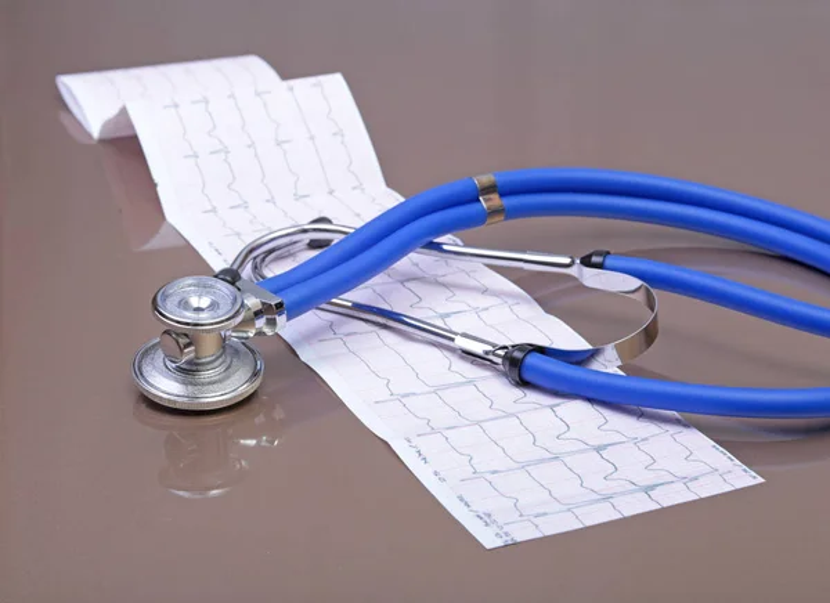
The estimated width of the stethoscope chest piece is 45 mm.
Along the camera's viewing axis, the stethoscope chest piece is 674 mm out.
